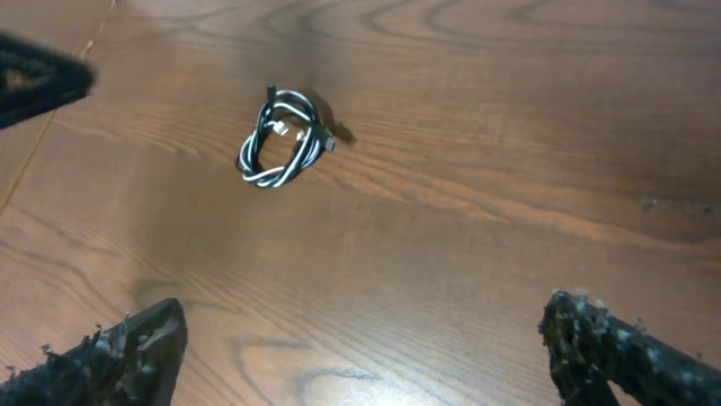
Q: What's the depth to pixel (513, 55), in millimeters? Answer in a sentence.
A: Measured from the camera, pixel (513, 55) is 407 millimeters away.
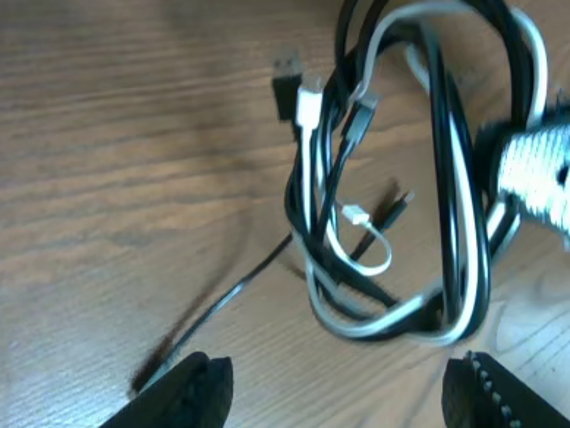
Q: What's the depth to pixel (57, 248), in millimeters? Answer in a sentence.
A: Measured from the camera, pixel (57, 248) is 272 millimeters away.
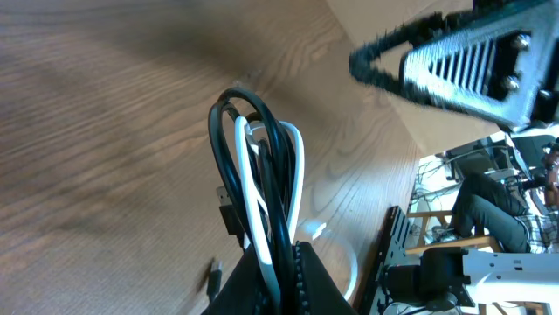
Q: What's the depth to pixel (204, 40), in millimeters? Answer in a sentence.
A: Measured from the camera, pixel (204, 40) is 463 millimeters away.
